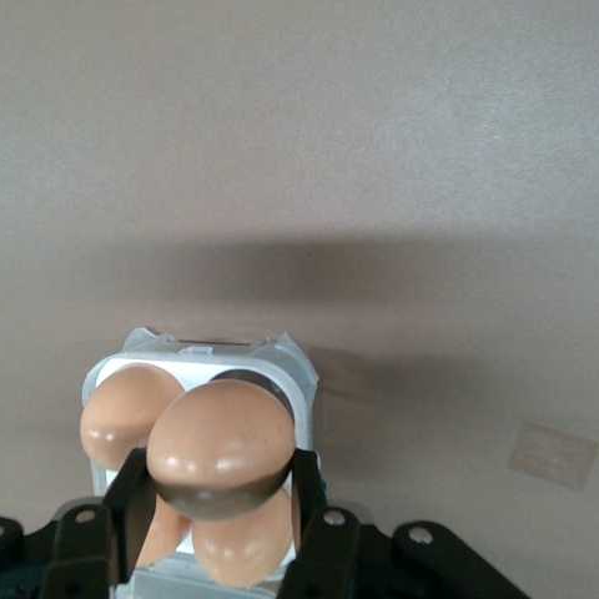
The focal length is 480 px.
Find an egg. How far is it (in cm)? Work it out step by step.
Pixel: (222, 443)
Edges: (169, 502), (274, 397)
Apparent size = sqrt((274 - 169)^2 + (502 - 397)^2) = 148 px
Real size ≈ 4.3 cm
Distance = focal length * real size / apparent size = 480 * 4.3 / 148 = 13.9 cm
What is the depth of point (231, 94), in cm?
20.8
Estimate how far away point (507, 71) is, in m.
0.178
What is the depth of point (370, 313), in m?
0.210
